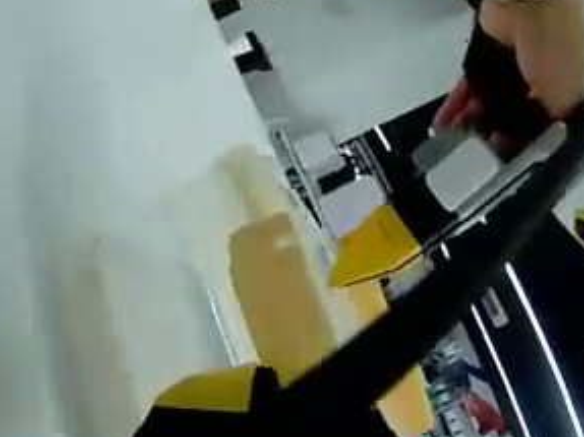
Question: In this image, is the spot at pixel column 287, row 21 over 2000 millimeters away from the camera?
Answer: yes

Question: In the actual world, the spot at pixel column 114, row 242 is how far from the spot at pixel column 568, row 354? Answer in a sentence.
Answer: Measured in 3D, the distance from the spot at pixel column 114, row 242 to the spot at pixel column 568, row 354 is 4902 millimeters.

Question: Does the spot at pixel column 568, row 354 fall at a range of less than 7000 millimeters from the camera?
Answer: yes

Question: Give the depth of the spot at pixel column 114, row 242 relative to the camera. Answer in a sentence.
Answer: Along the camera's viewing axis, the spot at pixel column 114, row 242 is 182 millimeters out.

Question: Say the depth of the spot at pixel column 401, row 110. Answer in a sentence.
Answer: The spot at pixel column 401, row 110 sits 3698 millimeters from the camera.

